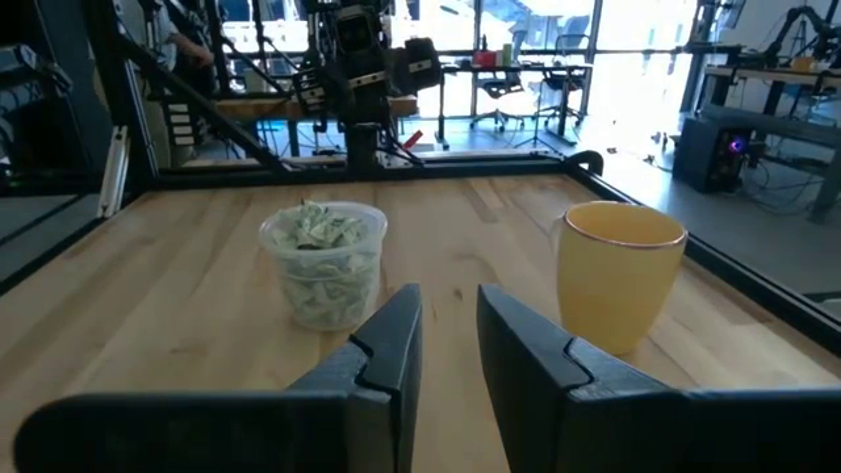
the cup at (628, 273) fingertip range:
227 mm.
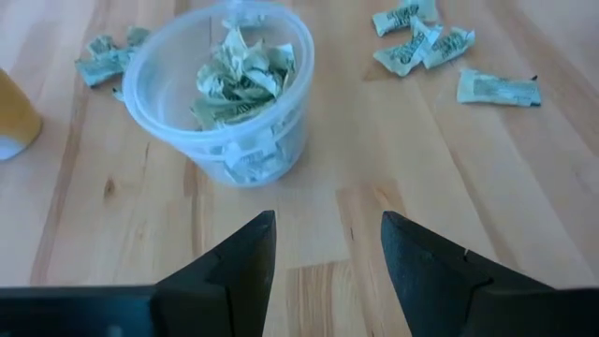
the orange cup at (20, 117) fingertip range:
289 mm.
